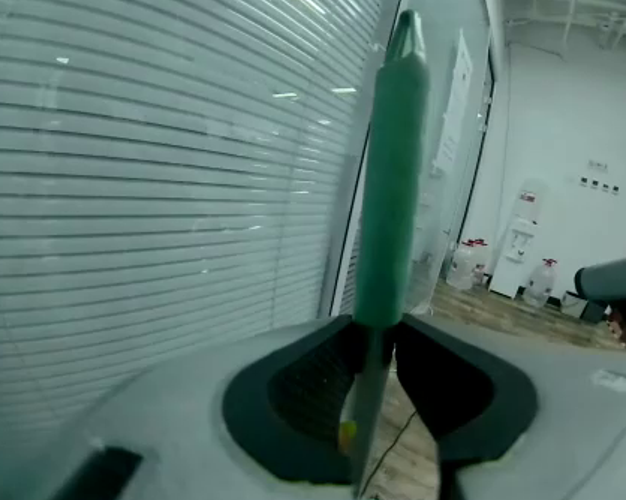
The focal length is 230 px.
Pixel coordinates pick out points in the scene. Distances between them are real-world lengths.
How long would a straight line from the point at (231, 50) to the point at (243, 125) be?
I get 108 millimeters.
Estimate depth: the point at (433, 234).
Close to 1160 millimeters.
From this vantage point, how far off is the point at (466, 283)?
2049 millimeters or so.
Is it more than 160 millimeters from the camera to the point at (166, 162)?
yes
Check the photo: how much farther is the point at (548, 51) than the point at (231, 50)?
By about 797 millimeters.
